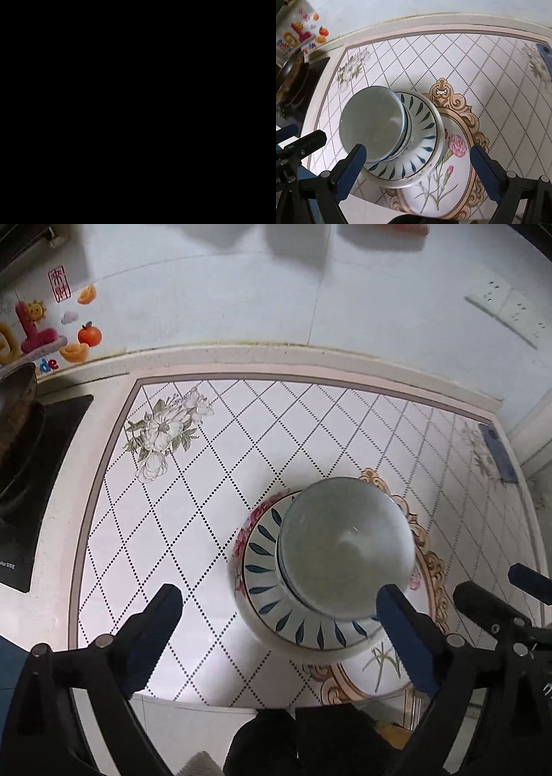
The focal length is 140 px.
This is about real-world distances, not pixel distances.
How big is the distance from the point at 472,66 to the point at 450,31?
16.1 centimetres

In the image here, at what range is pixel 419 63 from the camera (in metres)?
0.36

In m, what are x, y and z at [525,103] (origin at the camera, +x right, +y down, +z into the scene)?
(0.261, -0.018, 0.242)

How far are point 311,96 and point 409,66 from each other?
0.44 m

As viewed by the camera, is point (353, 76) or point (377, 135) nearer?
point (377, 135)

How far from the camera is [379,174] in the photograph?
238 millimetres

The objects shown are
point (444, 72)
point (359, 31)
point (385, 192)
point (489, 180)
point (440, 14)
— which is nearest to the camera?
point (489, 180)

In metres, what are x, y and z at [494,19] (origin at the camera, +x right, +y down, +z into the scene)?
(0.271, -0.311, 0.322)

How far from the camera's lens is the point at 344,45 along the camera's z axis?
1.711 ft

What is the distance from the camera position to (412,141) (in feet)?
0.88

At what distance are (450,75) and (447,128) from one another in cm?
13.3

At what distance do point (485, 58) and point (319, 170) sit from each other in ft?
1.94

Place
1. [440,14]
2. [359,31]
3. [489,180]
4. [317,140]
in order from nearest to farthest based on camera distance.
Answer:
[489,180], [317,140], [440,14], [359,31]

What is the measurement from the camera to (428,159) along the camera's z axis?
0.22 m

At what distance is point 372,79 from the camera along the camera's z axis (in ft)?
1.26

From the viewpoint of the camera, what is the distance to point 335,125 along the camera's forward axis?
36.4cm

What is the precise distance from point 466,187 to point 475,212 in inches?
2.50

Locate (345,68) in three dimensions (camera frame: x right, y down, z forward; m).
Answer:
(-0.263, -0.165, 0.451)

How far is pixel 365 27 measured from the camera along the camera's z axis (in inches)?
17.67

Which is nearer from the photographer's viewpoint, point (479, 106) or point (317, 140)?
point (317, 140)

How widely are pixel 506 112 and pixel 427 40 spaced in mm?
310

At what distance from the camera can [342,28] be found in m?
0.45

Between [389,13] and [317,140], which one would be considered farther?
[389,13]
